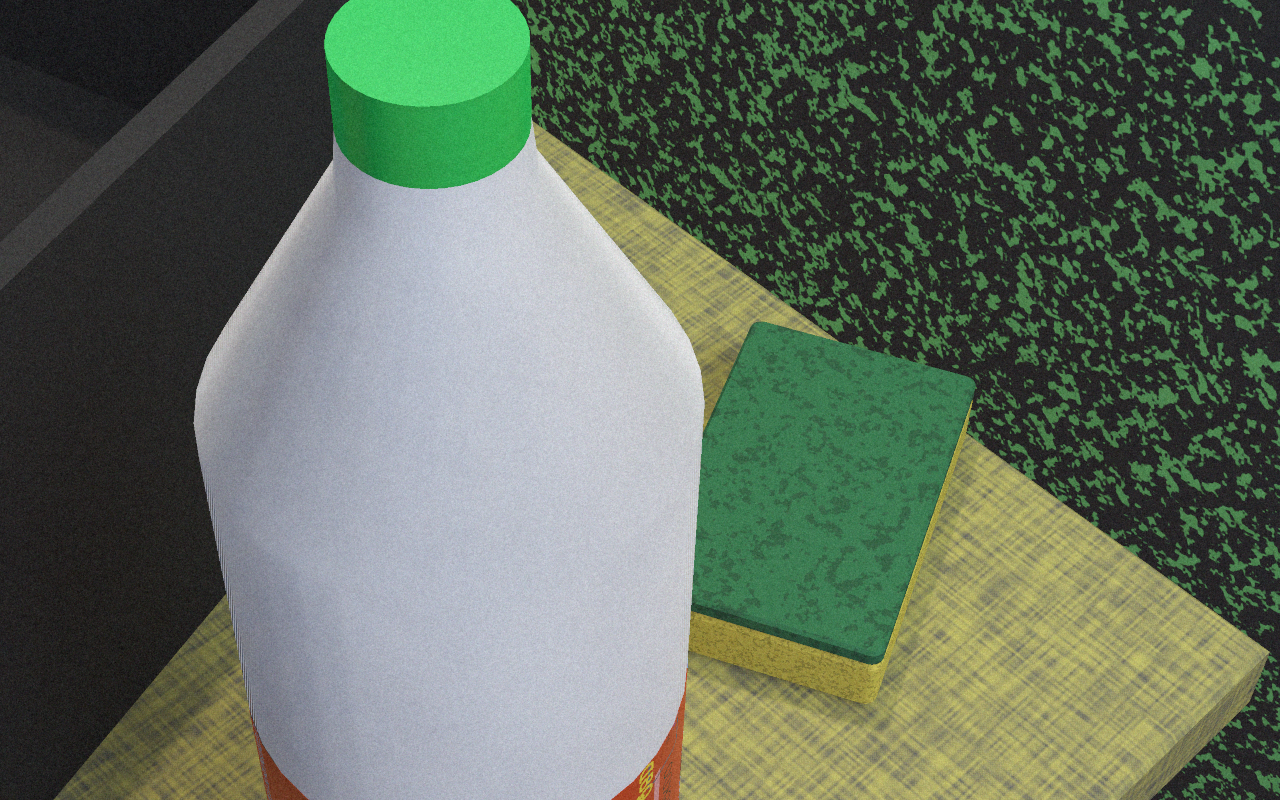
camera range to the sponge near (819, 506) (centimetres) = 63
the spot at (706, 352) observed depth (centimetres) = 70
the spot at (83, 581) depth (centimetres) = 56
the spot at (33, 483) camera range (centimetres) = 52
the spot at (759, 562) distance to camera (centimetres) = 61
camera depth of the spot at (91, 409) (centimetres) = 53
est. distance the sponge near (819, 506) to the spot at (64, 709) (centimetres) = 22
